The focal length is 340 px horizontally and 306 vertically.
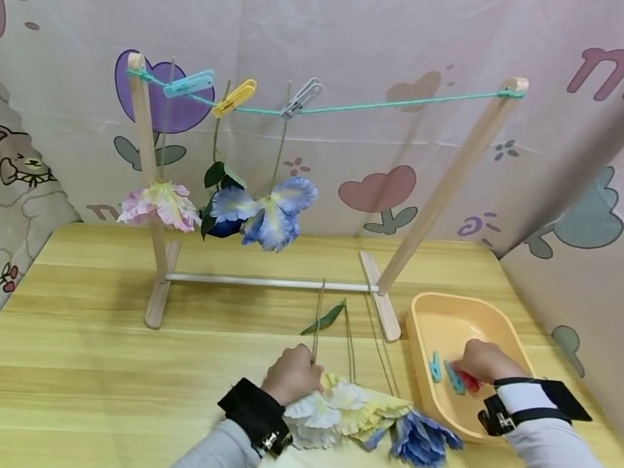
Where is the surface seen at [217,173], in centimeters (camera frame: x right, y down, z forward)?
(-12.4, -8.9, 43.7)

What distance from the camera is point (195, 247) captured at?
706 millimetres

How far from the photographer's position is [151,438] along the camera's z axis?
44.4 centimetres

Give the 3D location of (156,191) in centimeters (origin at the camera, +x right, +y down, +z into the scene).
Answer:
(-20.4, -6.1, 42.2)

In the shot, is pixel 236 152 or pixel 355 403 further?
pixel 236 152

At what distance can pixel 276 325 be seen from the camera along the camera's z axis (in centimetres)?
61.5

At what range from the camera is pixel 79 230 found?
687 mm

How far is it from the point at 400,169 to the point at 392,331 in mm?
326

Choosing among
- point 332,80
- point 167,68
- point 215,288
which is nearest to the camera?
point 167,68

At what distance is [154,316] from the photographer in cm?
57.3

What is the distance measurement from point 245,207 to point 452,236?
569 mm

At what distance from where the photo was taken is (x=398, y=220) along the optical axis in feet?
2.64

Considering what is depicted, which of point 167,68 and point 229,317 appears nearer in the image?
point 167,68

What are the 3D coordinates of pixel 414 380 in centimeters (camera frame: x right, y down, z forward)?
(15.9, 25.9, 60.1)

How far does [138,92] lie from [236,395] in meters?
0.42

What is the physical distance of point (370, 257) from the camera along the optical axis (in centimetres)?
76.6

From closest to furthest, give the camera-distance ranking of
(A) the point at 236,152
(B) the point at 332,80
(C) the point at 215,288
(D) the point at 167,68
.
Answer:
1. (D) the point at 167,68
2. (B) the point at 332,80
3. (A) the point at 236,152
4. (C) the point at 215,288

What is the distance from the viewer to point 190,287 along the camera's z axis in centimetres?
64.2

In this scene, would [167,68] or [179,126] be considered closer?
[167,68]

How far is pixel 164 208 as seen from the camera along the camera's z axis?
0.42m

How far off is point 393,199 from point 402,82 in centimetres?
27.1

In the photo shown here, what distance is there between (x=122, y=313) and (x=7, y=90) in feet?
1.40

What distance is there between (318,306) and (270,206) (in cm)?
27.5
